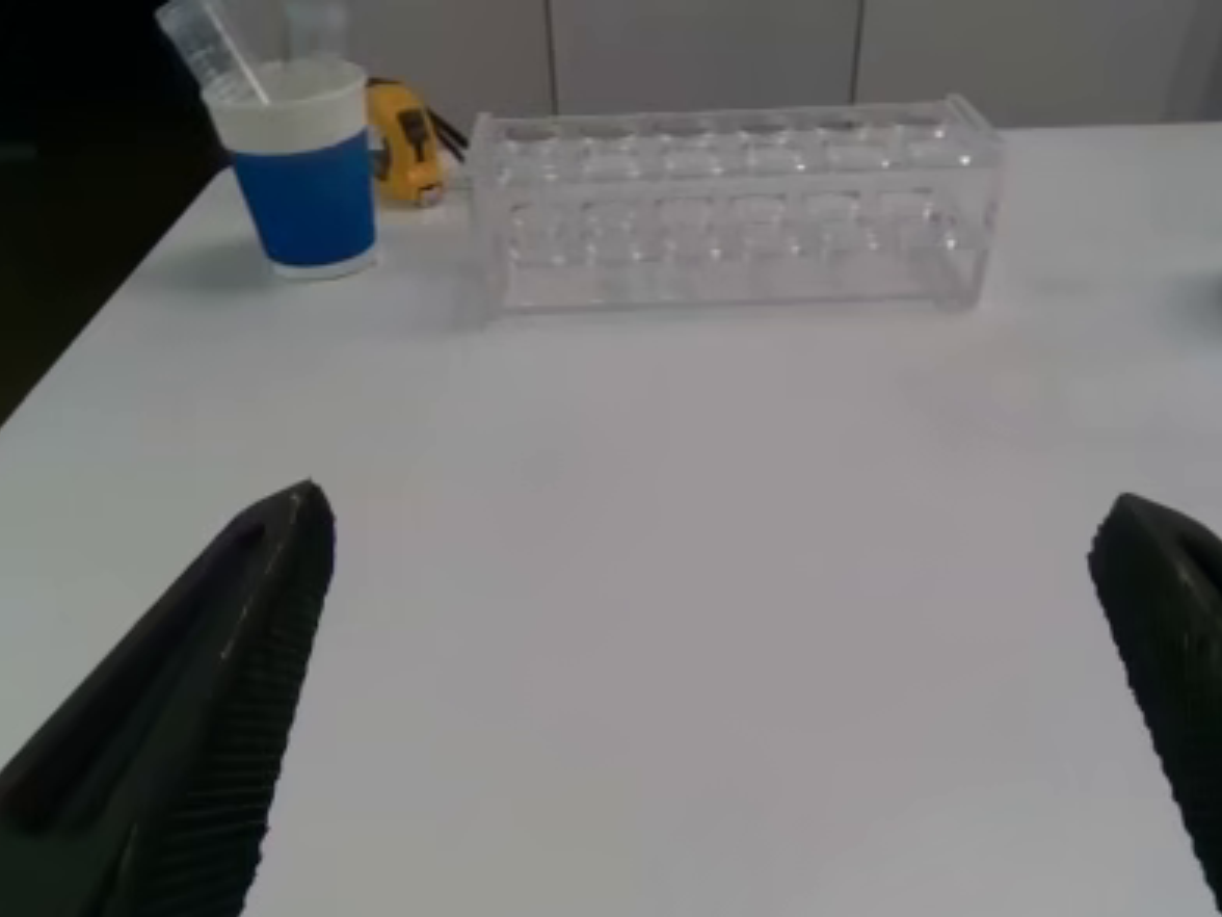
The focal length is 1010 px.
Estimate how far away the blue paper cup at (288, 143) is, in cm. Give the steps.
Real span ≈ 10.1 cm
Endpoints: (283, 65), (299, 279)
Span in the image = sqrt((299 - 283)^2 + (279 - 65)^2) = 215 px
Distance from the camera = focal length * real span / span in the image = 1010 * 10.1 / 215 = 47.4 cm
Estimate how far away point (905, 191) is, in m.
0.45
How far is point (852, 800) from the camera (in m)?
0.27
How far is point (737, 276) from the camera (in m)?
0.48
